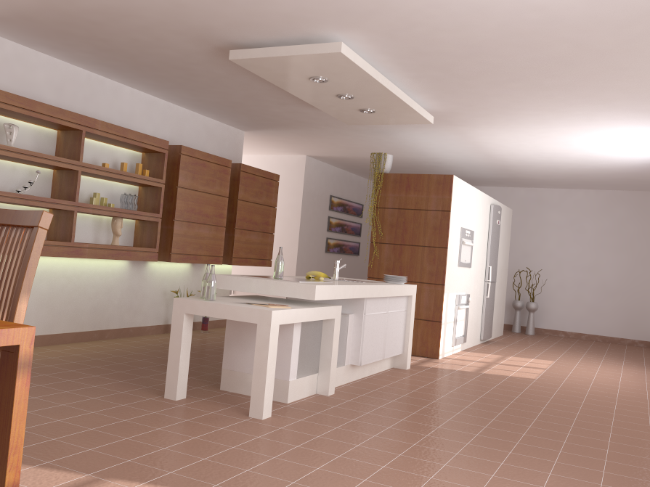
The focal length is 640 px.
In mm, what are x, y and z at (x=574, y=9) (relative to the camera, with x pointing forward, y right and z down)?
(3588, 1398, -1317)

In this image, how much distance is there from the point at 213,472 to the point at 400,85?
145 inches

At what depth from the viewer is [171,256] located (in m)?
6.54

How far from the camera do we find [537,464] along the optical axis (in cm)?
341

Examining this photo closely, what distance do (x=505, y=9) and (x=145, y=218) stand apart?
152 inches

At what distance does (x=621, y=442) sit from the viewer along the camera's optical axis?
159 inches

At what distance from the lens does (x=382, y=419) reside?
4070 mm

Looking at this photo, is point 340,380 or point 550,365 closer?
point 340,380

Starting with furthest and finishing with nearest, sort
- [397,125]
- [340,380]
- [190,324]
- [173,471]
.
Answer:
[397,125]
[340,380]
[190,324]
[173,471]

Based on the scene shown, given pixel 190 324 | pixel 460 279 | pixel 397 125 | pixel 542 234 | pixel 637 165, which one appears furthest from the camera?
pixel 542 234

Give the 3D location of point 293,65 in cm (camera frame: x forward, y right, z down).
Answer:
(467, -23, -130)

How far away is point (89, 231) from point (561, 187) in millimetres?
7902

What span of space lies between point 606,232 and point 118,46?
8495 mm

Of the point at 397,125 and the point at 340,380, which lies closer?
the point at 340,380

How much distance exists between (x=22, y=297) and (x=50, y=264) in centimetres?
391

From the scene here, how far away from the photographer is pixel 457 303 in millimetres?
7401

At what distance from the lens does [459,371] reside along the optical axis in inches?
246

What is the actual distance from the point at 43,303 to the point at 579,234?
8503 millimetres

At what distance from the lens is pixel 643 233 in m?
10.4

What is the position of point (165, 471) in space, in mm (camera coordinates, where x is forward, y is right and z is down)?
(2821, -695, 991)

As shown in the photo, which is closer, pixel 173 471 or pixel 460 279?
pixel 173 471

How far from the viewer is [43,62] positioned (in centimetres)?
542

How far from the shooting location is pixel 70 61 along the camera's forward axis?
559cm
